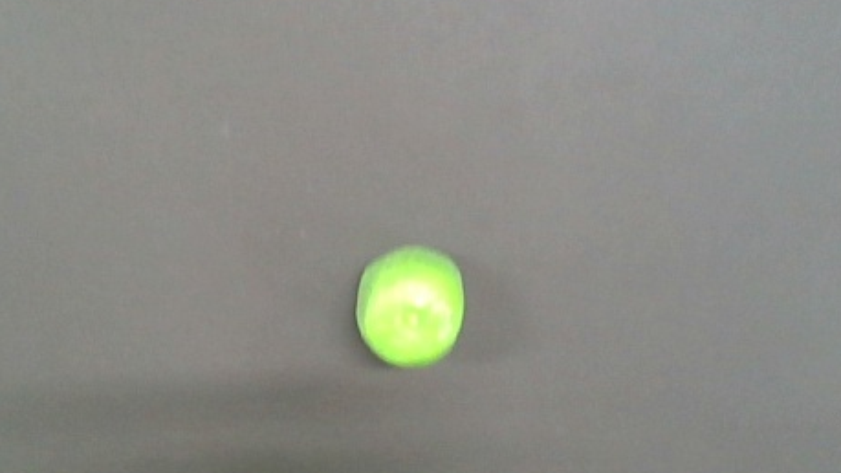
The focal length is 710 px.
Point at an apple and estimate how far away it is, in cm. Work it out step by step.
Pixel: (411, 308)
Opposite edges: (411, 246), (411, 367)
Size in pixels = 367 - 246 = 121 px
Physical size ~ 7.7 cm
Depth = focal length * physical size / size in pixels = 710 * 7.7 / 121 = 45.2 cm
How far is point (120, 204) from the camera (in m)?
0.484
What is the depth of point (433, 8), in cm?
45.3
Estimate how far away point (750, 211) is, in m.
0.473
